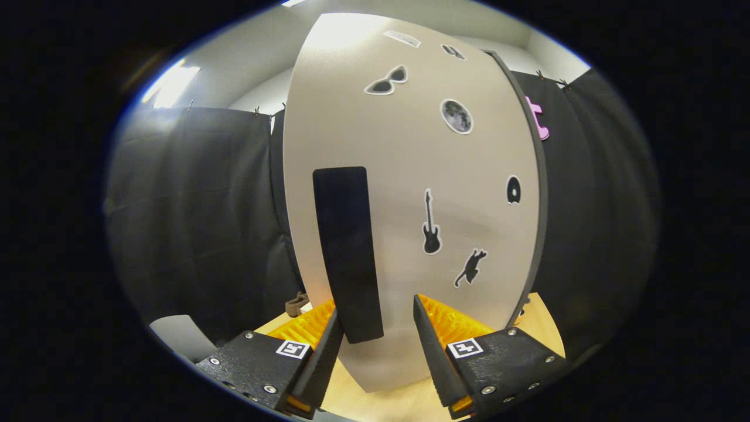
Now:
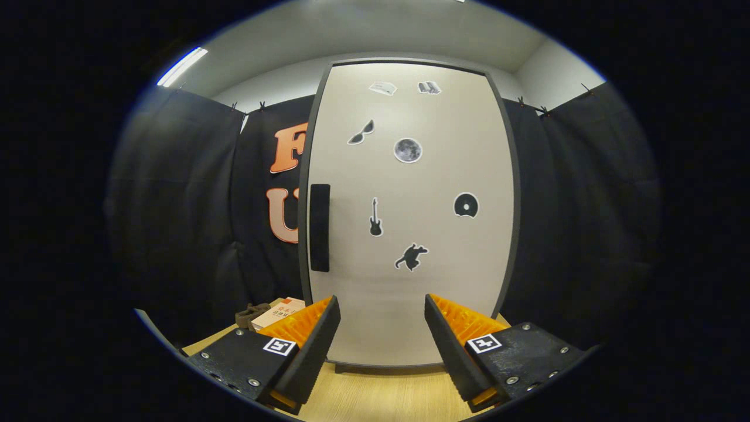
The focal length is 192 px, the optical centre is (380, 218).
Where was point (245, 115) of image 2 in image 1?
[270, 117]
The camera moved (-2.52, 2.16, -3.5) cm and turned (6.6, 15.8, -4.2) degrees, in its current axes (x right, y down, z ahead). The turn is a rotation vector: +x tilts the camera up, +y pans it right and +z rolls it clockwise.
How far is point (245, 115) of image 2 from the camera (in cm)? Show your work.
Match in image 1: (270, 117)
Lens distortion: too large to triangulate
Estimated depth ~ 94.2 cm
